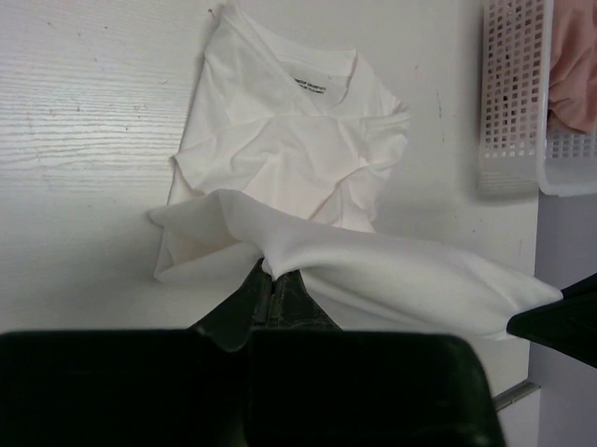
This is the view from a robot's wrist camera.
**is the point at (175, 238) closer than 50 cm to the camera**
yep

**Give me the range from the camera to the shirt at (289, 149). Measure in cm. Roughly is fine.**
37 cm

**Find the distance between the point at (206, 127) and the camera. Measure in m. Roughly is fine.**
0.33 m

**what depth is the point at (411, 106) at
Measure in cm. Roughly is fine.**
46 cm

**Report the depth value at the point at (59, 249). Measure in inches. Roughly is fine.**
11 in

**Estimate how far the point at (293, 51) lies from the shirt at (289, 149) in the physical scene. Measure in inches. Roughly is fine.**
4 in

